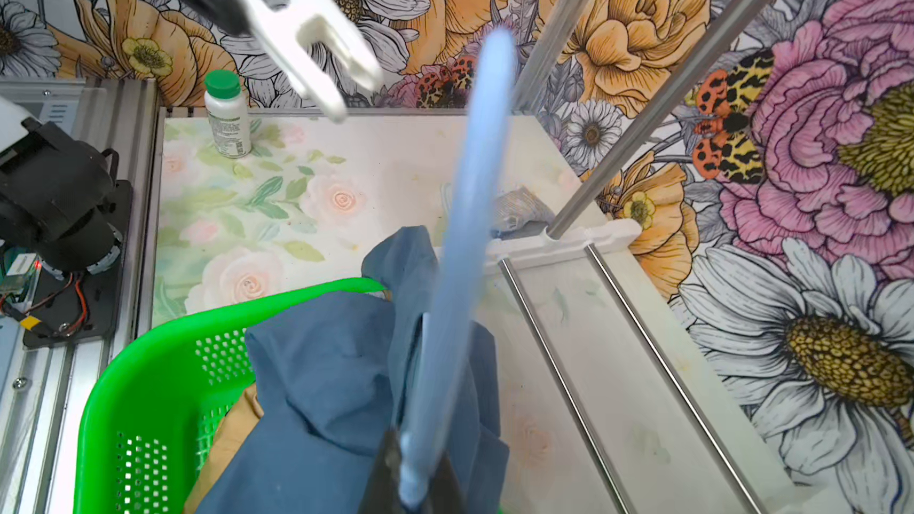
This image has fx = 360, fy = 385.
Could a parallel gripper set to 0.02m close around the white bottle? no
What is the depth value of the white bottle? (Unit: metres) Estimated at 0.474m.
